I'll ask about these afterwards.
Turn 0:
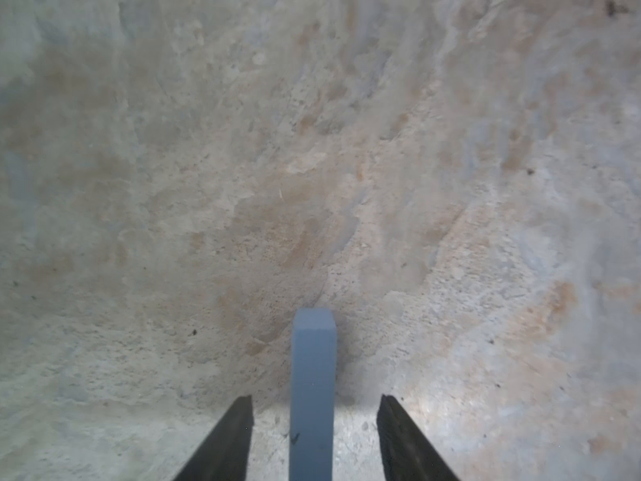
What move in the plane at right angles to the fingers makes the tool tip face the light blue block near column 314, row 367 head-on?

0.0 cm right, 1.8 cm up.

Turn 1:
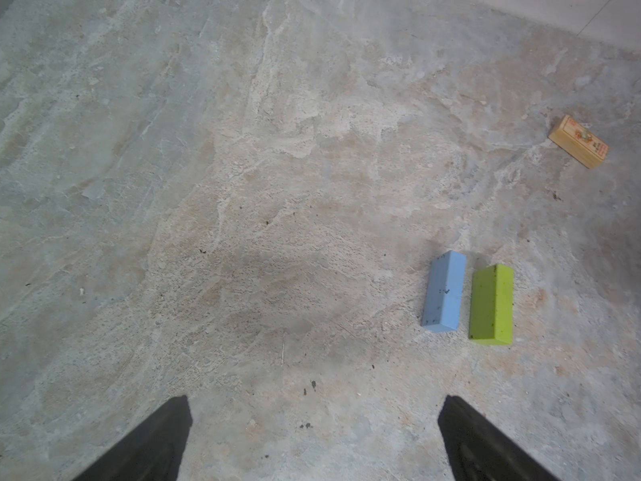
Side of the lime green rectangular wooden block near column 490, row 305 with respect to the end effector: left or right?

Right.

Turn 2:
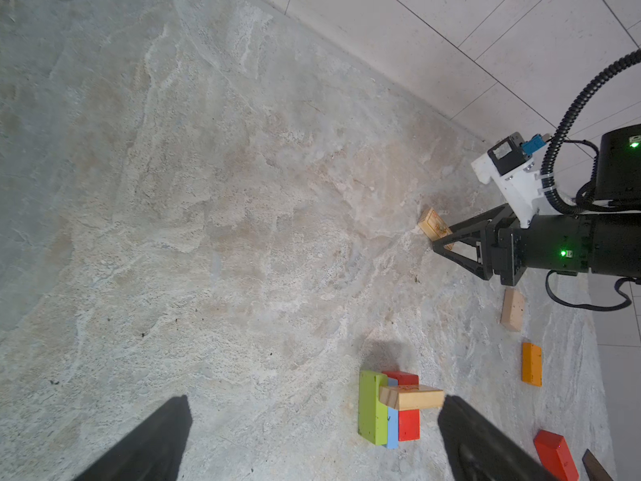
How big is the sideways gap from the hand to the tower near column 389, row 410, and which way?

7.8 cm right.

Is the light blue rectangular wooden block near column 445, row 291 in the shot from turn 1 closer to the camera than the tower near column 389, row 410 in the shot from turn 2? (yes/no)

Yes.

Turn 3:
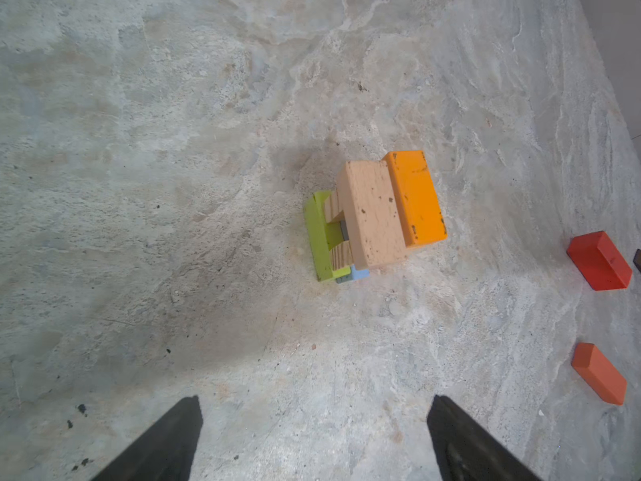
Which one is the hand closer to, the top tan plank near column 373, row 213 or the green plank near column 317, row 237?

The top tan plank.

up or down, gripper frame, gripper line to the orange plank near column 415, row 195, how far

4.3 cm up.

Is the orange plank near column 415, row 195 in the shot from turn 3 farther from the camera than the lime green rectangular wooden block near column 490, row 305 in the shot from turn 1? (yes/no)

No.

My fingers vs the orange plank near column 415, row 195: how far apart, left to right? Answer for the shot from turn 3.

6.6 cm right.

